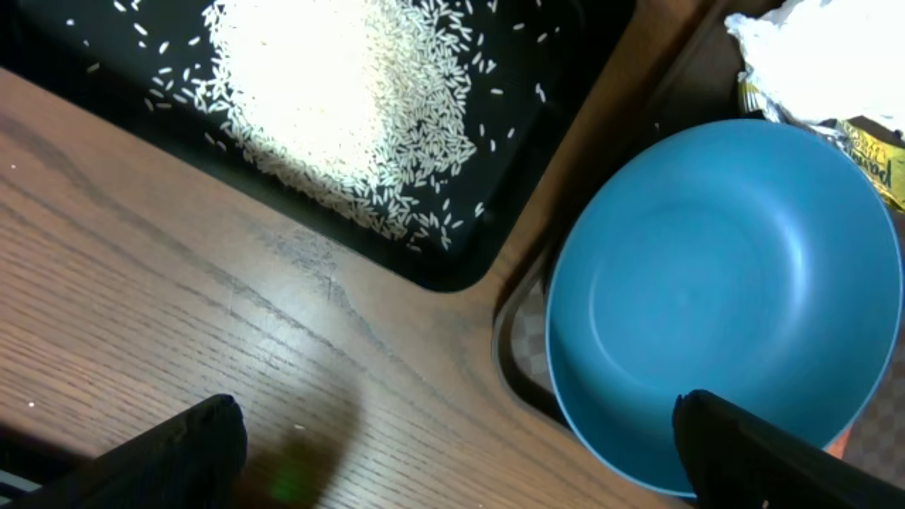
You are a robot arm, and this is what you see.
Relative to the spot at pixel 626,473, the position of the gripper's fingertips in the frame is higher.
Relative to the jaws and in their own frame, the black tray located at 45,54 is 19.7 cm to the left, 6.3 cm up and 16.8 cm forward.
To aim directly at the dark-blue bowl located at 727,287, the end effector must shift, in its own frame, down.
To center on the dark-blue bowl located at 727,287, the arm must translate right.
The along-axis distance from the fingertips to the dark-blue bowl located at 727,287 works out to 17.5 cm.
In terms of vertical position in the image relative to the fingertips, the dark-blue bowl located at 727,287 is further up.
